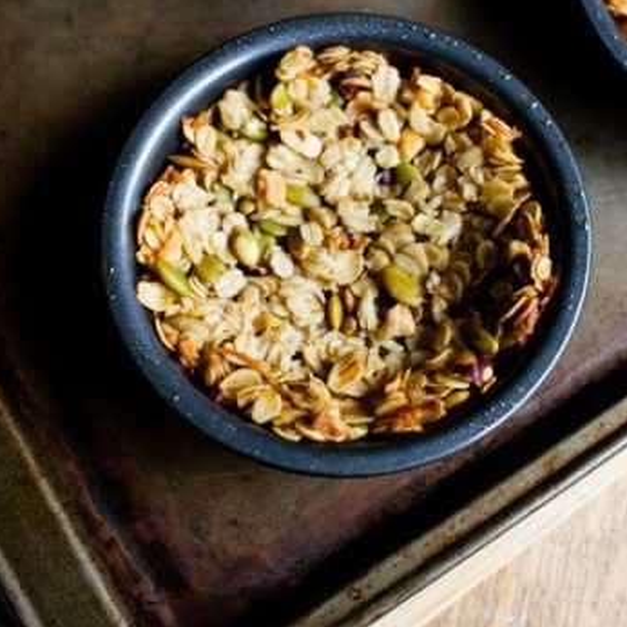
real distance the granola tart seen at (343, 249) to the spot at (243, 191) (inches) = 1.0
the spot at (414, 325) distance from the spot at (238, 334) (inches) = 1.5
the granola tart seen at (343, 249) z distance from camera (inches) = 16.7
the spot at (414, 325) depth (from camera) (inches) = 16.5
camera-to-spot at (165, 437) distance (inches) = 16.2
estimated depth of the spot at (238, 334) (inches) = 16.2
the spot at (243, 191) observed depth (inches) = 16.7
